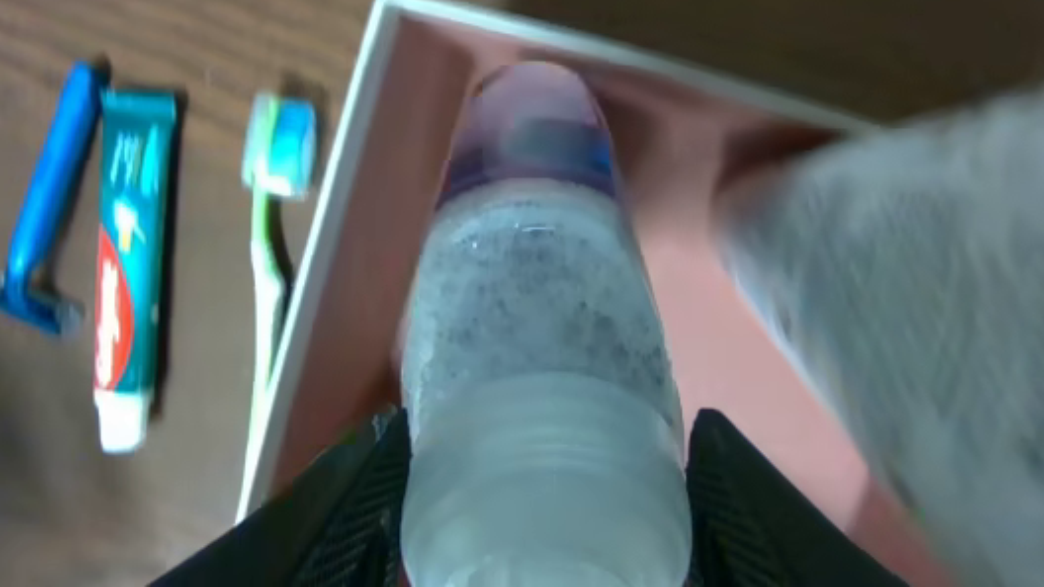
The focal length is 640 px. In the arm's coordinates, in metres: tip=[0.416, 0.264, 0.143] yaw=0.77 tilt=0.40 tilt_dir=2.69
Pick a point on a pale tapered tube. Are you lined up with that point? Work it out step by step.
Pale tapered tube: pixel (540, 311)
Where the gripper would land: (538, 464)
Offset right in the image ≈ 0.001 m
Offset up in the image ≈ 0.024 m
Image right, in the arm's axes = (cos(yaw), sin(yaw)) = (cos(0.77), sin(0.77)) = (0.718, 0.696)
Image up, in the arm's axes = (-sin(yaw), cos(yaw)) = (-0.696, 0.718)
Move = offset right × image right + offset up × image up = 0.001 × (0.718, 0.696) + 0.024 × (-0.696, 0.718) = (-0.016, 0.018) m
Target = tip + move = (0.416, 0.264) + (-0.016, 0.018) = (0.400, 0.282) m
Distance to move = √((-0.016)² + 0.018²) = 0.024 m
Lined up (within 0.02 m)? 0.024 ≥ 0.02, so no
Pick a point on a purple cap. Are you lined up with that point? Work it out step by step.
Purple cap: pixel (536, 350)
Where the gripper would land: (538, 464)
Offset right in the image ≈ 0.002 m
Offset up in the image ≈ 0.021 m
Image right, in the arm's axes = (cos(yaw), sin(yaw)) = (cos(0.77), sin(0.77)) = (0.718, 0.696)
Image up, in the arm's axes = (-sin(yaw), cos(yaw)) = (-0.696, 0.718)
Move = offset right × image right + offset up × image up = 0.002 × (0.718, 0.696) + 0.021 × (-0.696, 0.718) = (-0.013, 0.016) m
Target = tip + move = (0.416, 0.264) + (-0.013, 0.016) = (0.403, 0.280) m
Distance to move = √((-0.013)² + 0.016²) = 0.021 m
Lined up (within 0.02 m)? 0.021 ≥ 0.02, so no
